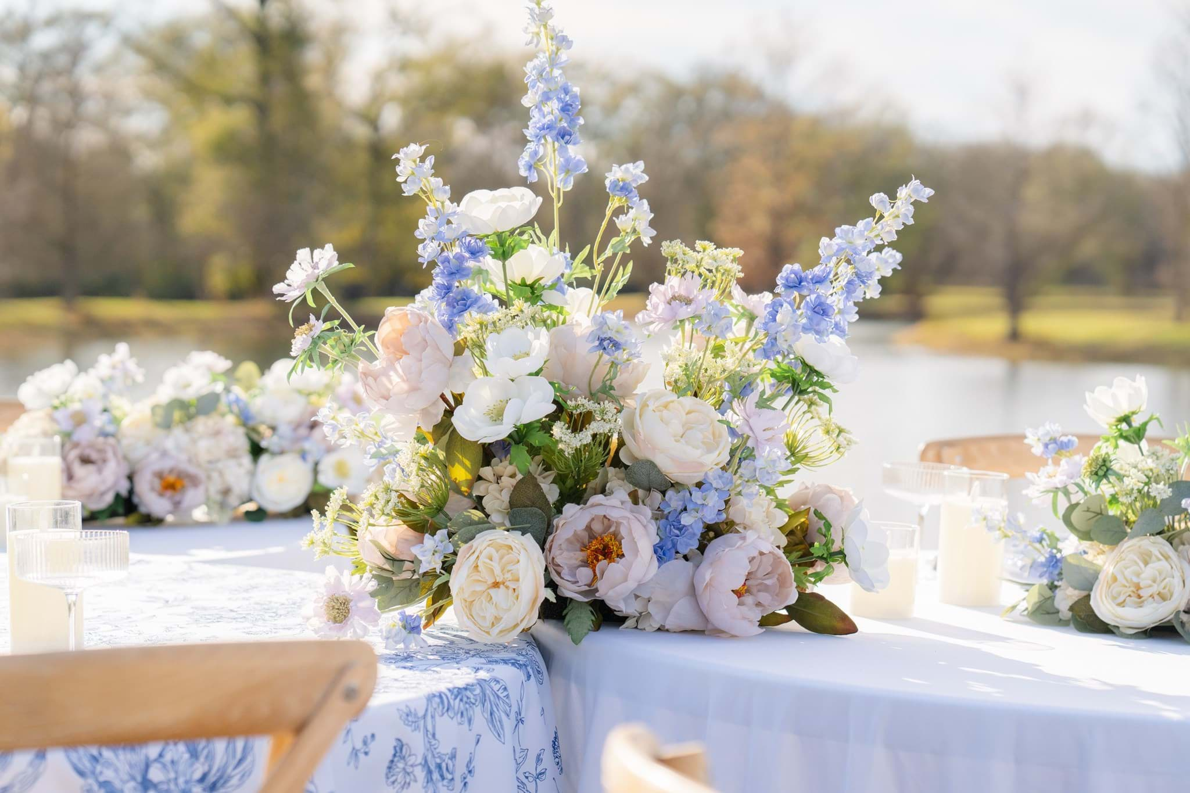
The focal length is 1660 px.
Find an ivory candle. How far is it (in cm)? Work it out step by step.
Pixel: (37, 606)
Edges: (6, 506), (49, 652)
Size in the image = √((49 − 6)² + (652 − 506)²) = 152 px
Real size ≈ 15.1 cm
Distance from the camera = focal length × real size ÷ size in the image = 1660 × 15.1 ÷ 152 = 164.9 cm
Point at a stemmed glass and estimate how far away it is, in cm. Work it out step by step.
Pixel: (69, 560)
Edges: (9, 552), (128, 566)
Size in the image = √((128 − 9)² + (566 − 552)²) = 120 px
Real size ≈ 11.5 cm
Distance from the camera = focal length × real size ÷ size in the image = 1660 × 11.5 ÷ 120 = 159.1 cm
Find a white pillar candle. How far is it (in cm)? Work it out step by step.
Pixel: (969, 554)
Edges: (965, 498), (971, 605)
Size in the image = √((971 − 965)² + (605 − 498)²) = 107 px
Real size ≈ 12.4 cm
Distance from the camera = focal length × real size ÷ size in the image = 1660 × 12.4 ÷ 107 = 192.4 cm
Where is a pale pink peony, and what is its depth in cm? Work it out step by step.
Pixel: (409, 368)
Edges: (407, 433), (412, 307)
Size in the image = √((412 − 407)² + (433 − 307)²) = 126 px
Real size ≈ 12.5 cm
Distance from the camera = focal length × real size ÷ size in the image = 1660 × 12.5 ÷ 126 = 164.7 cm
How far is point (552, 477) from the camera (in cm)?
169.5
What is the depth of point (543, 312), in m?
1.718
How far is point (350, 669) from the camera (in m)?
1.229
